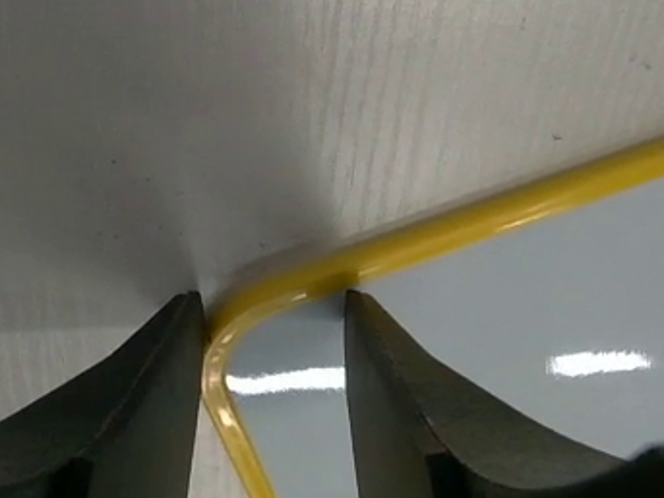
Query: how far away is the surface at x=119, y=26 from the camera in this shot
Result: Approximately 117 mm.
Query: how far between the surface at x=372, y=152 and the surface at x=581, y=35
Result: Approximately 42 mm.
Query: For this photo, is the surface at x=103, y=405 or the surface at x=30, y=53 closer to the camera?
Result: The surface at x=103, y=405.
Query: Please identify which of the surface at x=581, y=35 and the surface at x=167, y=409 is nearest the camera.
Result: The surface at x=167, y=409.
